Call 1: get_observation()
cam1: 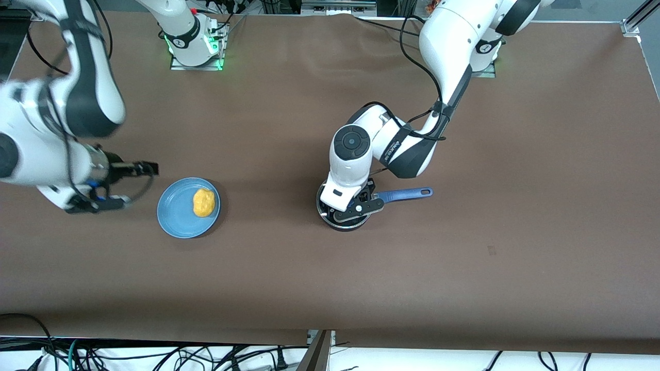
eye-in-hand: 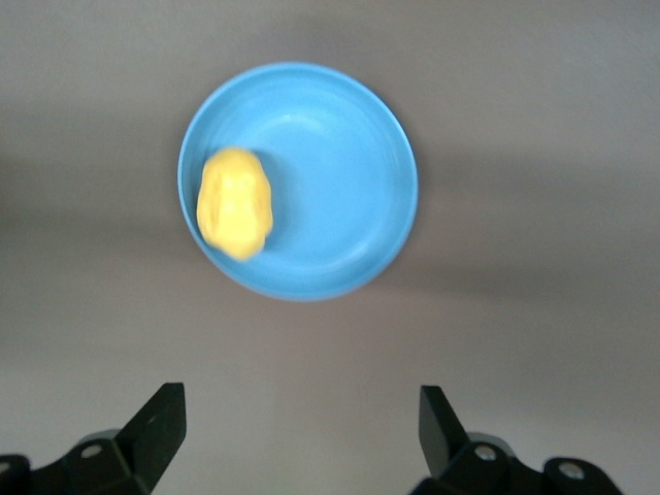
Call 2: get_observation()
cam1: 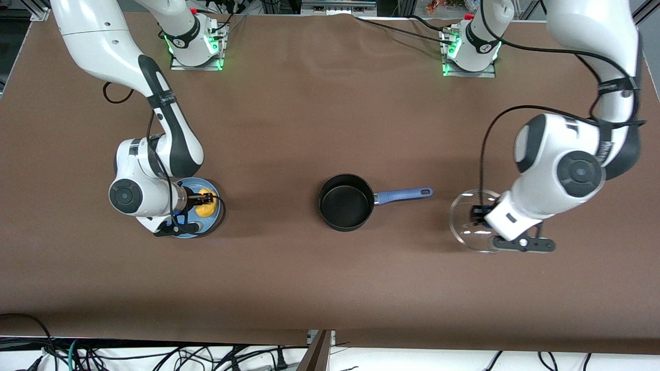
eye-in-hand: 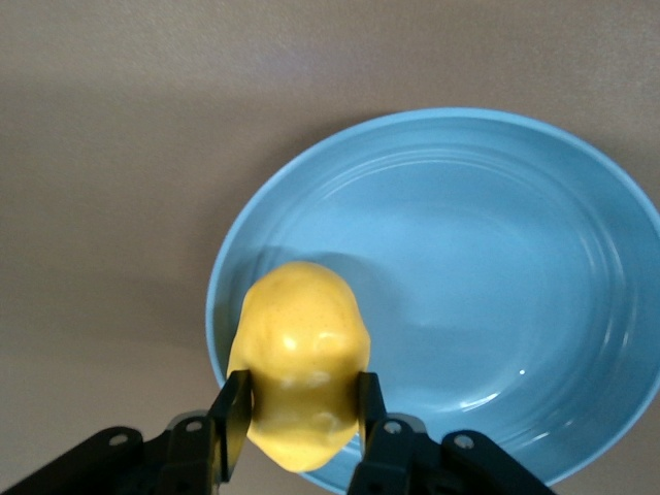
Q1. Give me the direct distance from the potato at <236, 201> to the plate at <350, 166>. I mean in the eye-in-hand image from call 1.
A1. 0.100 m

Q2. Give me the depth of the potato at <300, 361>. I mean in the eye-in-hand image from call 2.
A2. 0.143 m

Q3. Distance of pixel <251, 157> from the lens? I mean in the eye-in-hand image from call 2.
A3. 0.172 m

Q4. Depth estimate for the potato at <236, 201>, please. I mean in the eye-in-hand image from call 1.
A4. 0.302 m

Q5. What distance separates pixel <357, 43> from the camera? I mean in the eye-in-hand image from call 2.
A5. 0.154 m

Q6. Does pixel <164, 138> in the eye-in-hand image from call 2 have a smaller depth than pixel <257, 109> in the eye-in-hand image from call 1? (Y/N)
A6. Y

